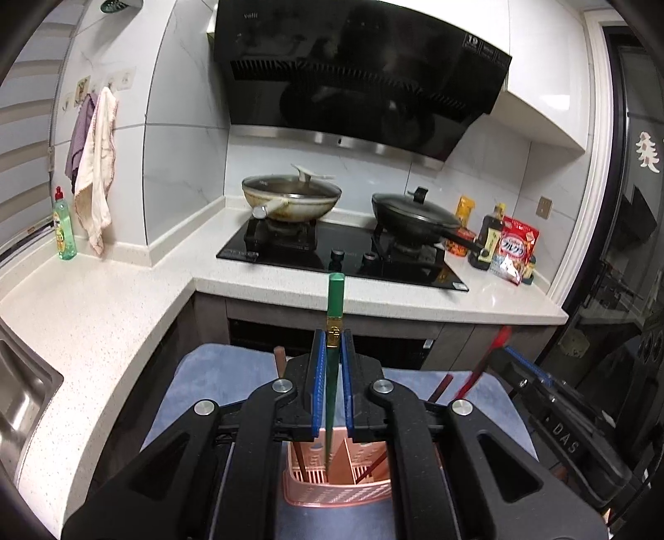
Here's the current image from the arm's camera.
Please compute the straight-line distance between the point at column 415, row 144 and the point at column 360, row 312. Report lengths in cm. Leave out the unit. 69.8
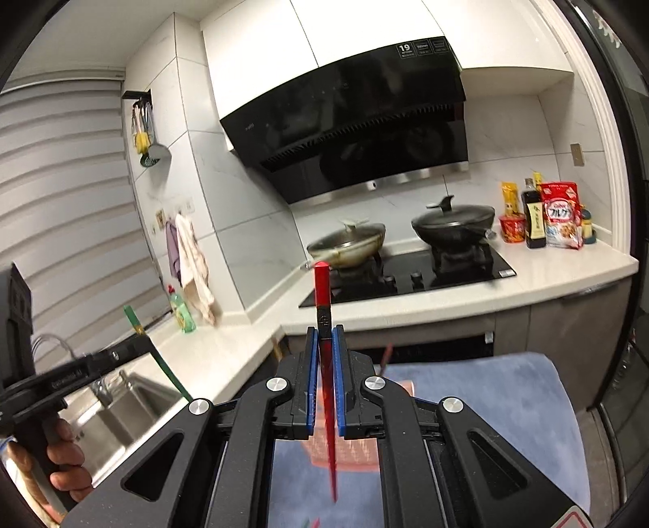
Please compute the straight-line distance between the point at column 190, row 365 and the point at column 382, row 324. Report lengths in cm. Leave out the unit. 62.2
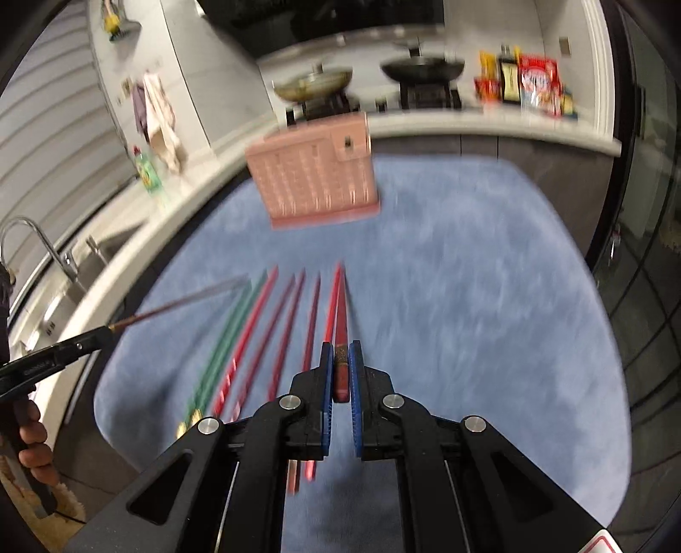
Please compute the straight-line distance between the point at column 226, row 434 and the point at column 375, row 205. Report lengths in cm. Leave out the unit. 38.2
